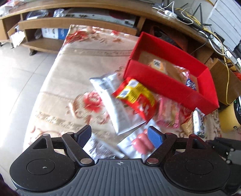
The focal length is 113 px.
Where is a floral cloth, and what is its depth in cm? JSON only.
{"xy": [84, 63], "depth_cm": 27.9}
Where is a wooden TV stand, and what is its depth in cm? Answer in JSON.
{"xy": [78, 22], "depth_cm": 34.9}
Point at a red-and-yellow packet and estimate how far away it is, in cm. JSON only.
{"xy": [135, 98], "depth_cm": 21.6}
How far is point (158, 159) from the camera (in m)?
0.061
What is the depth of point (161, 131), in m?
0.233
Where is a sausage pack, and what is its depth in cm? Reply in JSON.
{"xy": [141, 143], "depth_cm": 19.9}
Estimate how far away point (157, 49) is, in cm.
34.9
